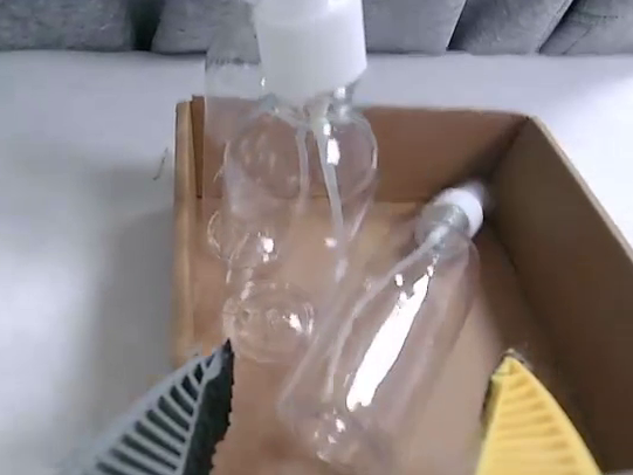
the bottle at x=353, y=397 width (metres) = 0.050
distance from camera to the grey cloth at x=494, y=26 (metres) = 0.369
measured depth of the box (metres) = 0.213
